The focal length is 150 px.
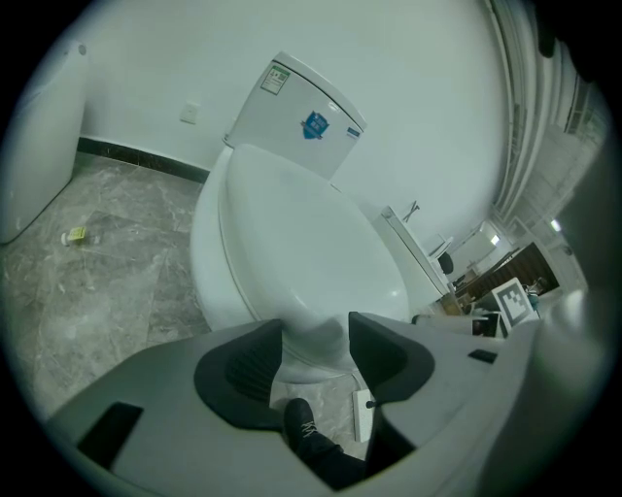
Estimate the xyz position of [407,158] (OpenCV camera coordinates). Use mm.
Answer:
(714, -675, 898)

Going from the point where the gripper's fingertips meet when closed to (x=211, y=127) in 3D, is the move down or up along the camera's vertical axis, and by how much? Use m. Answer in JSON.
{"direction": "up", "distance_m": 0.615}

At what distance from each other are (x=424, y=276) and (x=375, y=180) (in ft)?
2.469

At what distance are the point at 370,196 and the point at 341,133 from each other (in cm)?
86.3

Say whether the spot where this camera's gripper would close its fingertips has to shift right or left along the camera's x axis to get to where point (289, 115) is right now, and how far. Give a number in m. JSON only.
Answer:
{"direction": "left", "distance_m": 0.065}

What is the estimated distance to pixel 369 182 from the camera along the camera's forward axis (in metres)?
1.014

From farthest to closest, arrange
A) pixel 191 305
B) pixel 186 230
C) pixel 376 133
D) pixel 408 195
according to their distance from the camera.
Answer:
pixel 408 195, pixel 376 133, pixel 186 230, pixel 191 305

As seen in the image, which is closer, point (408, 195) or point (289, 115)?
point (289, 115)

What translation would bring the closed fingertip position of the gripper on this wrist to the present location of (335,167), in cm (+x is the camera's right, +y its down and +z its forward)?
(6.8, -32.0, 33.8)

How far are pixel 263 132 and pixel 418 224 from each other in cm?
203.4

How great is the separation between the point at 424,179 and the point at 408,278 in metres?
1.008

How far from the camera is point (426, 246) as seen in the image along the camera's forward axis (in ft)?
4.709

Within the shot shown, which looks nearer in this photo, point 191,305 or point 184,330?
point 184,330

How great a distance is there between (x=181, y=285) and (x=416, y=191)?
1.765 m

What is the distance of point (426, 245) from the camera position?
1.438 m

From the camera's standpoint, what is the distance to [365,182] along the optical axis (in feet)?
3.280

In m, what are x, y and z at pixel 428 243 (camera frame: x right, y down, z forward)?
(1.308, -0.056, 1.426)

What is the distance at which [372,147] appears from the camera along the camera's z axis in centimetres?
78.8

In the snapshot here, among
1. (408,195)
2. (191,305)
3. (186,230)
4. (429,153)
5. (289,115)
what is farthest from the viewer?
(408,195)

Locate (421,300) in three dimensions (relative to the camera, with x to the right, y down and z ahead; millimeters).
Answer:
(606, 294, 691)

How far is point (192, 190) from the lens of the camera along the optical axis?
24.00 inches

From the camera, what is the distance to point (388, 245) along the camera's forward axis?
2.817 ft

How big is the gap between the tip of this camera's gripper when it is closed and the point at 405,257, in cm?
82.0

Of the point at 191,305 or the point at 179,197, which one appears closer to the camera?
the point at 191,305

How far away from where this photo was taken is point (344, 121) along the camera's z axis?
1.082ft

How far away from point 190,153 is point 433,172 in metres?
1.815

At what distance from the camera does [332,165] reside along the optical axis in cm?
43.7
